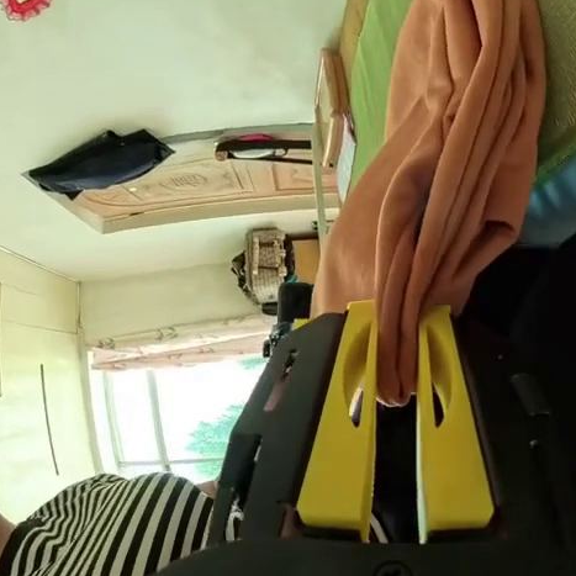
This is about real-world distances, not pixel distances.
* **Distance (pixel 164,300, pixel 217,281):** 0.60 m
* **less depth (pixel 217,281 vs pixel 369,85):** Pixel 369,85
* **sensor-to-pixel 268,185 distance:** 2.38 m
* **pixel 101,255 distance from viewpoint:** 3.10 m
